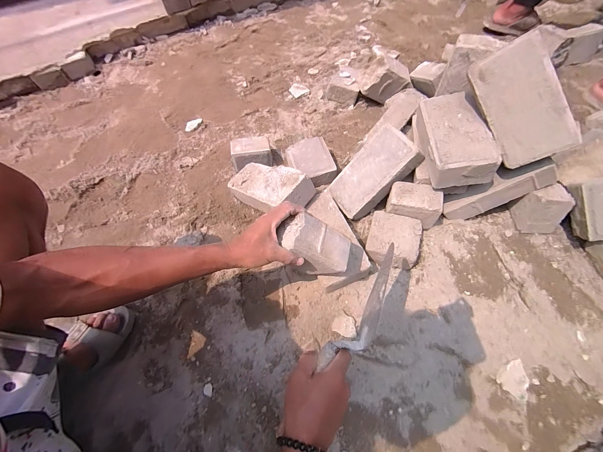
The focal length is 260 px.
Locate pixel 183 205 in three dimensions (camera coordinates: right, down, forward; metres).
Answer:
(-0.312, -0.054, 0.683)

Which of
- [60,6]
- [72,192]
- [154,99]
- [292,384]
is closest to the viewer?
[292,384]

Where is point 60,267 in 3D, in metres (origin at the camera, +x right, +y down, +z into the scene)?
(-0.279, 0.048, 0.298)

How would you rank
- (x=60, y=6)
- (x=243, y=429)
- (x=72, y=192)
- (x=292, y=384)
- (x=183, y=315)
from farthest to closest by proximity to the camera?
(x=60, y=6) → (x=72, y=192) → (x=183, y=315) → (x=243, y=429) → (x=292, y=384)

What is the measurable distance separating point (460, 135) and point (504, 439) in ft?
1.674

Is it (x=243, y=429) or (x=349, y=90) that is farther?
(x=349, y=90)

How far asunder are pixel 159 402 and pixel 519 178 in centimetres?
80.1

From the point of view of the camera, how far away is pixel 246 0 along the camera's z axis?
1.136m

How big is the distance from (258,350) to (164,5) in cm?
132.9

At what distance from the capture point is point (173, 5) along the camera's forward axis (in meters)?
1.038

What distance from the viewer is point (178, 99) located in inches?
35.85

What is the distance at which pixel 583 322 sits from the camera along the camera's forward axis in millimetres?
460

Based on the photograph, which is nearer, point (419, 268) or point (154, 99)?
point (419, 268)

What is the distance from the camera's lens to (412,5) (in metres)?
1.130

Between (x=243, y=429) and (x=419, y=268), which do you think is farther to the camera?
(x=419, y=268)

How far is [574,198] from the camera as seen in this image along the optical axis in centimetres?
49.1

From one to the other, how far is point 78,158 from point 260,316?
29.92 inches

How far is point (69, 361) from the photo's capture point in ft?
1.517

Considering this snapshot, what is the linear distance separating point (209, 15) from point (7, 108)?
84.3 cm

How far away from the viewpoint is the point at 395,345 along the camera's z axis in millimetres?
488

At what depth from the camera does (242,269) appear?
58.3 cm

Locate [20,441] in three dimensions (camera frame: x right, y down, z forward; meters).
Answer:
(-0.325, 0.250, 0.298)

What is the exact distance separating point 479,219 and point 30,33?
1.685 m
